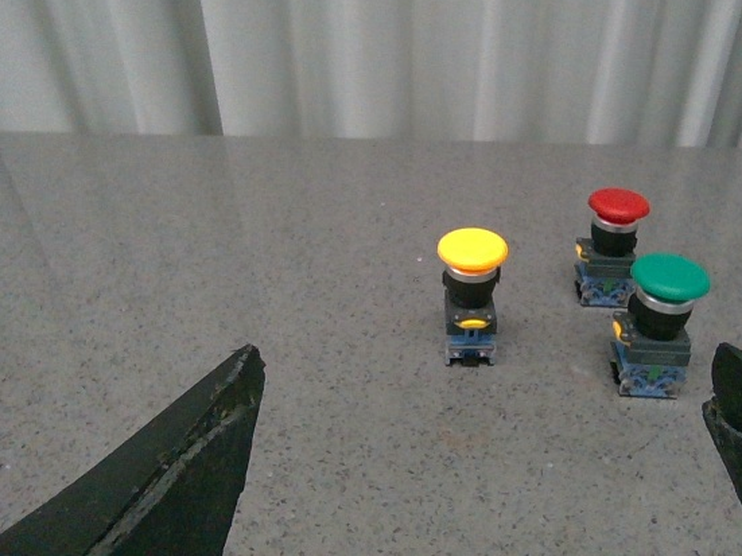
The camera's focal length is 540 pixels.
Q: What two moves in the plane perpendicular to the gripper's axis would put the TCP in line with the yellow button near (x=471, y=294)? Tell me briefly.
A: It's 14 mm right and 102 mm down.
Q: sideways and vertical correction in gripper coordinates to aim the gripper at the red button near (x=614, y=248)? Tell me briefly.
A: Go 112 mm right and 110 mm down.
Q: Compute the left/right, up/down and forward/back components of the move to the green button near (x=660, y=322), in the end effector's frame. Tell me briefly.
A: Move 107 mm right, 100 mm down and 135 mm forward.
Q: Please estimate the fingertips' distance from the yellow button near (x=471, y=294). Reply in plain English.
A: Distance from the fingertips to the yellow button near (x=471, y=294): 191 mm.
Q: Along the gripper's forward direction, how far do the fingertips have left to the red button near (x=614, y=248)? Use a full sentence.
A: In the gripper's forward direction, the gap from the tips to the red button near (x=614, y=248) measures 223 mm.
